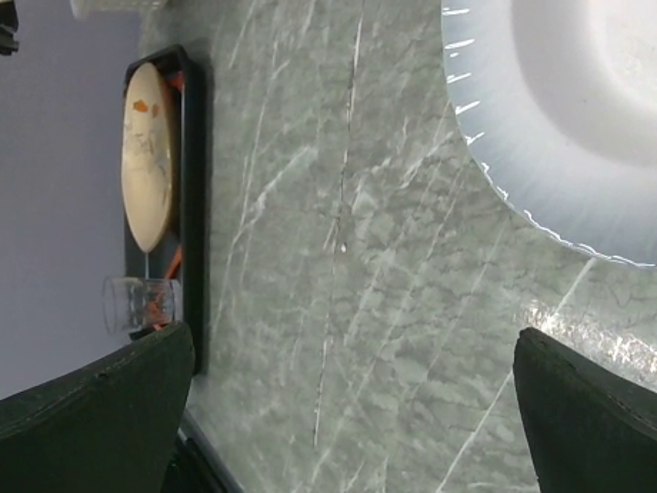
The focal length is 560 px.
Relative to the camera, pixel (359, 309) sits at a depth of 0.336 meters.
Relative to the camera, pixel (243, 136) sits at a depth of 0.474 meters.
Relative to the camera, pixel (333, 412) sits at a depth of 0.366 meters.
Relative to the camera, pixel (409, 199) sits at a depth of 0.295 meters.
